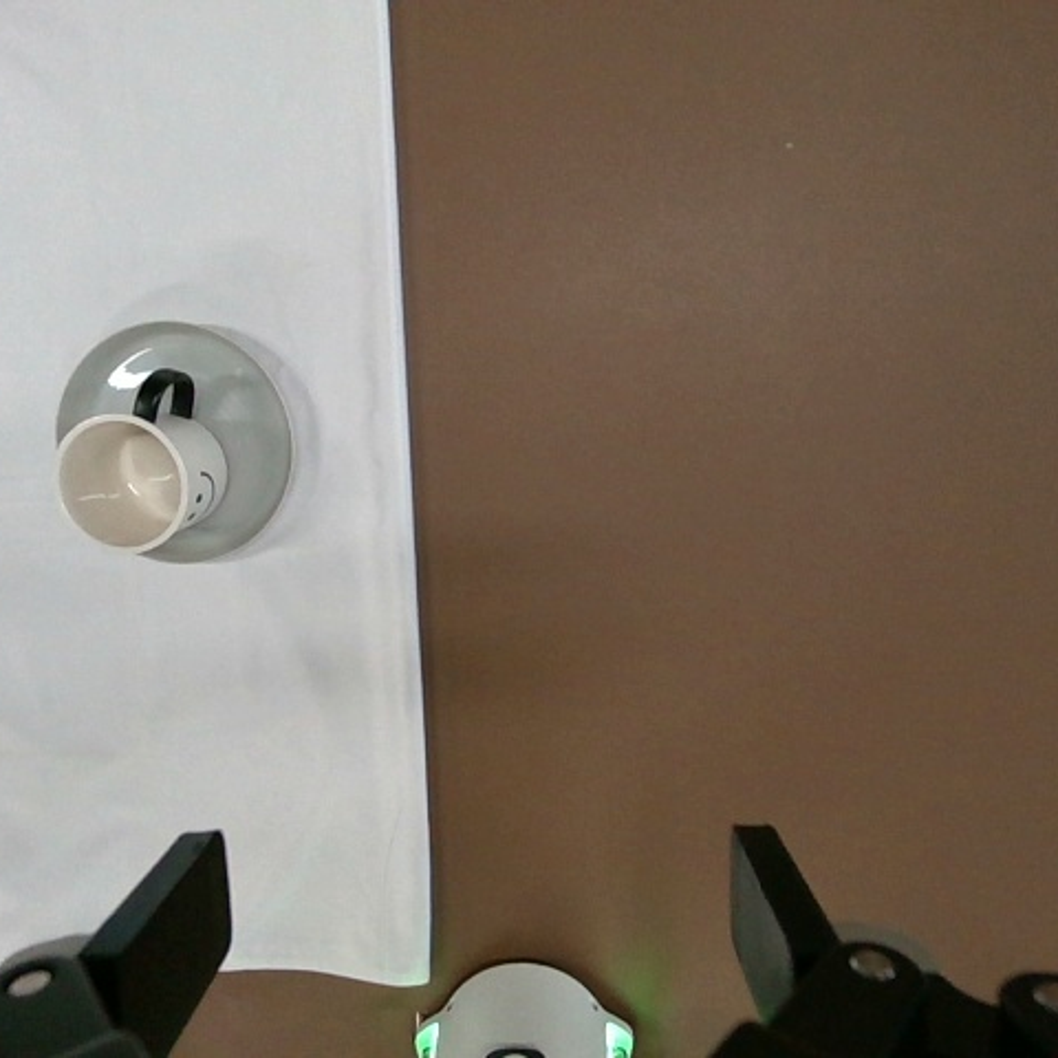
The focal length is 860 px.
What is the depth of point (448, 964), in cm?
72.7
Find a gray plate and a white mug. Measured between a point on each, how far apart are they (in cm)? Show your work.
Gray plate: at (239, 406), depth: about 65.0 cm
White mug: at (142, 474), depth: about 63.4 cm
Offset in the image plane: about 8.6 cm
Depth offset = 65.0 - 63.4 = 1.6 cm
Total distance = sqrt(offset in the image plane^2 + depth offset^2) = sqrt(8.6^2 + 1.6^2) = 8.7 cm
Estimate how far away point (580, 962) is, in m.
0.72
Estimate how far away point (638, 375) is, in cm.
63.9
